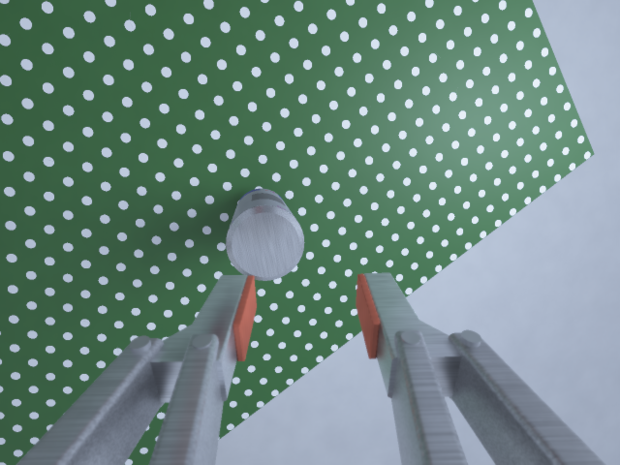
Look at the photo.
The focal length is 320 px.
(1) For the log: distance between the can at pixel x=263, y=236 and the surface at x=327, y=457?
Solution: About 1719 millimetres.
(2) please estimate depth for the can at pixel x=263, y=236
Solution: About 213 millimetres.
(3) I'd like the distance from the camera to the surface at x=603, y=281.
Solution: About 1590 millimetres.
(4) Estimate the true distance between the surface at x=546, y=27 and the surface at x=257, y=340.
Solution: About 1619 millimetres.
(5) Can you see whether the surface at x=81, y=75 or the surface at x=546, y=27 is farther from the camera?
Solution: The surface at x=546, y=27.
(6) For this image, determine the depth of the surface at x=492, y=295.
Solution: About 1498 millimetres.
(7) Compare the surface at x=327, y=457 with the surface at x=46, y=302: which one is closer to the camera?
Solution: The surface at x=46, y=302.
(8) So how far away from us is the surface at x=257, y=340 in this picture?
Solution: About 376 millimetres.
